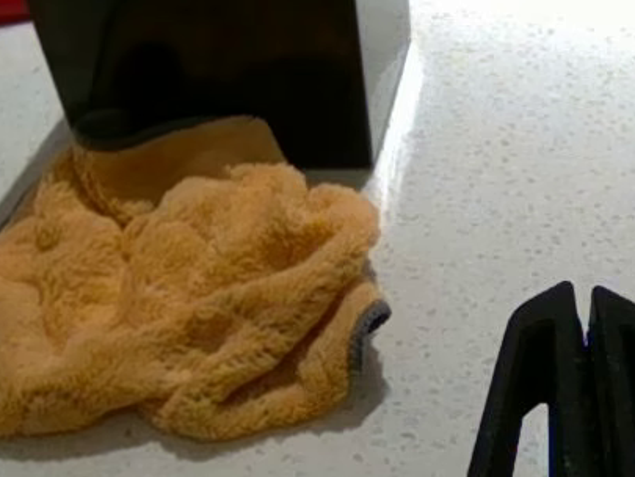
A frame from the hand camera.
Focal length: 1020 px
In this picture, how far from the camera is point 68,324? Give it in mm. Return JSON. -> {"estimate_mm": 383}
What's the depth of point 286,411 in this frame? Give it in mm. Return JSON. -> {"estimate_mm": 337}
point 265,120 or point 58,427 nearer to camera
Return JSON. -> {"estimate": "point 58,427"}
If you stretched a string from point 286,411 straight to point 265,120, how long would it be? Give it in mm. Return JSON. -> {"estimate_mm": 161}
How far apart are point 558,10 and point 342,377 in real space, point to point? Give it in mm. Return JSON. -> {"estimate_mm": 326}
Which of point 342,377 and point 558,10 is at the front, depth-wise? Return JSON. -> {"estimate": "point 342,377"}
